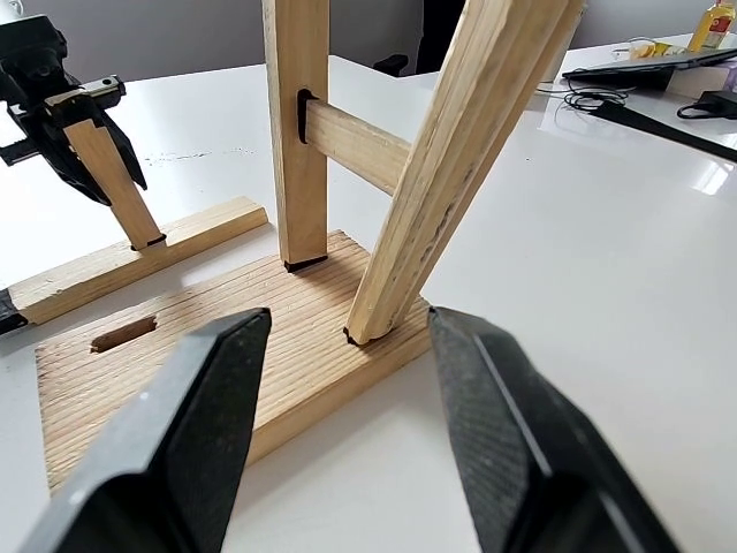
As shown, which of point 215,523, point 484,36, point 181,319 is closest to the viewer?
point 215,523

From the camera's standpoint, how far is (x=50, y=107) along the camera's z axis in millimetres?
229

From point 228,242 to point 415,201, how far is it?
0.774ft

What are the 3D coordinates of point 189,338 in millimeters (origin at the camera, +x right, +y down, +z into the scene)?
(-37, 9, 76)

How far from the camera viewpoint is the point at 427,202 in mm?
142

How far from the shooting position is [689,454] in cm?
19.1

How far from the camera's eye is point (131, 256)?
0.29m

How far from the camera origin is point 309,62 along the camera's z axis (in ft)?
0.68

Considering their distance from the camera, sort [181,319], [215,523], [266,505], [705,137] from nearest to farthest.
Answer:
[215,523], [266,505], [181,319], [705,137]

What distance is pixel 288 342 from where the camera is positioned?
0.712 feet

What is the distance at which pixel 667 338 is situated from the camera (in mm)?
250

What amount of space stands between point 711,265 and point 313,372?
1.171 feet

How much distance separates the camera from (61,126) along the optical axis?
23.7cm

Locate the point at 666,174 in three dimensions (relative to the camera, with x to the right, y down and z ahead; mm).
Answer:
(370, -149, 423)

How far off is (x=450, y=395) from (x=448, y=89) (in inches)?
3.87

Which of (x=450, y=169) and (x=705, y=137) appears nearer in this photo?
(x=450, y=169)

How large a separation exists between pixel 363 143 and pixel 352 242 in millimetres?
119

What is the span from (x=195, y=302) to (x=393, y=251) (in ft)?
0.51

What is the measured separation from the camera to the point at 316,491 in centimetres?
17.8

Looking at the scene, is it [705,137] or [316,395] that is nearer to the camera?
[316,395]

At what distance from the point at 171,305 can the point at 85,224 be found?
0.19 m

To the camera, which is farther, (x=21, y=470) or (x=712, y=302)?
(x=712, y=302)

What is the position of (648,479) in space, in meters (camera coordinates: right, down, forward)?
(0.151, 0.096, 0.183)
